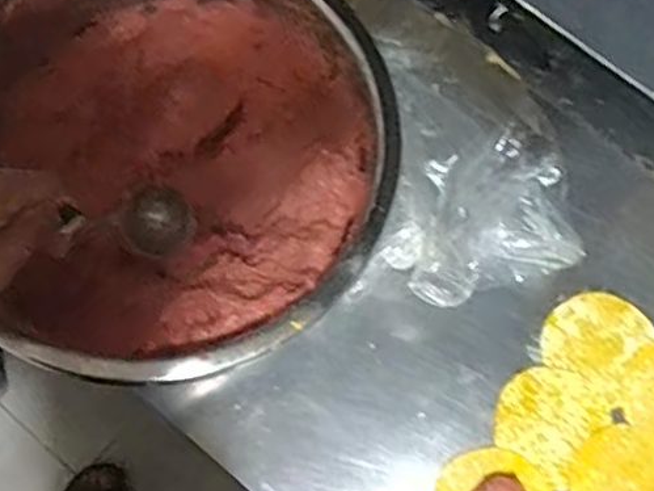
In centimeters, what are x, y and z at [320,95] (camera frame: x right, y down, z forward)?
(-0.5, -9.7, 49.3)

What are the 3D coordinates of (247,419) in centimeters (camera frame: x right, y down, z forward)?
(-5.5, 12.0, 50.4)

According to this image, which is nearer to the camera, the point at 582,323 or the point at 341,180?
the point at 341,180

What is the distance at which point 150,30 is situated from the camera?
0.529m

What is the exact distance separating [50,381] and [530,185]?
99.2 cm

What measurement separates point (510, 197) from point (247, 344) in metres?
0.232

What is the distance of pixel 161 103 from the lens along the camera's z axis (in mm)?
530

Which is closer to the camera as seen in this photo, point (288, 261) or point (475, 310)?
point (288, 261)

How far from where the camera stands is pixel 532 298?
0.544 meters

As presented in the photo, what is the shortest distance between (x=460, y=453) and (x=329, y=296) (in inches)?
6.84

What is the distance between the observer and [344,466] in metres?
0.502

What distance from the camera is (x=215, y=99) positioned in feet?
1.705

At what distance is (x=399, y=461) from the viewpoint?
1.659 feet

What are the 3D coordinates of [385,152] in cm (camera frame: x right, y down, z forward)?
(3.4, -5.3, 44.1)

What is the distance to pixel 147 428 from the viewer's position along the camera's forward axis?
1311 millimetres

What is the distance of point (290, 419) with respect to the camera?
0.508m

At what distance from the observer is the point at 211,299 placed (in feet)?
1.415

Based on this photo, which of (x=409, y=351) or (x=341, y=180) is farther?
(x=409, y=351)

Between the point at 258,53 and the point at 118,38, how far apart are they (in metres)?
0.101

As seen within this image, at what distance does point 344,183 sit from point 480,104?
0.155 metres

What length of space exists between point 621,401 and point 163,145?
14.49 inches
